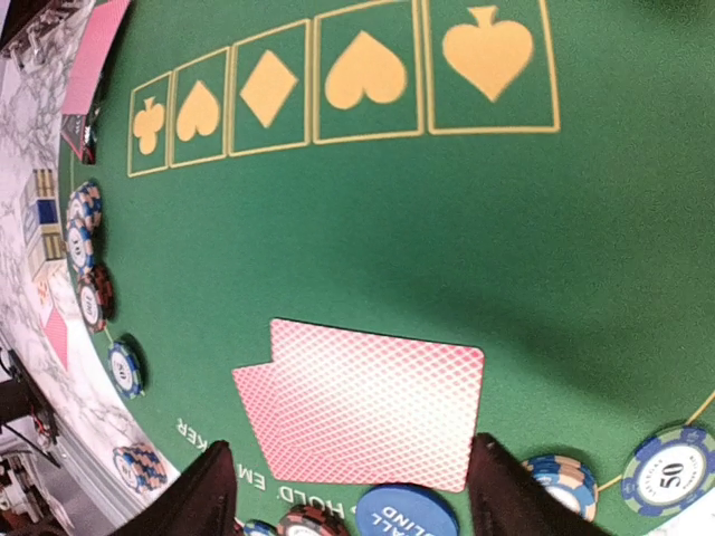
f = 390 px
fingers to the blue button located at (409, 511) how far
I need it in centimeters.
7.4

